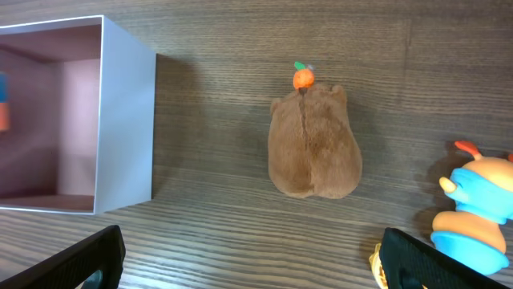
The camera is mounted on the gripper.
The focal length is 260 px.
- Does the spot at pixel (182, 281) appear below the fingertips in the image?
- Yes.
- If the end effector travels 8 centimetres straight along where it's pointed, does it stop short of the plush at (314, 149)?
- Yes.
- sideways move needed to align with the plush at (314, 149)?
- Right: 0.047 metres.
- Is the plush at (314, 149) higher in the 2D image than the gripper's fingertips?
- Yes.
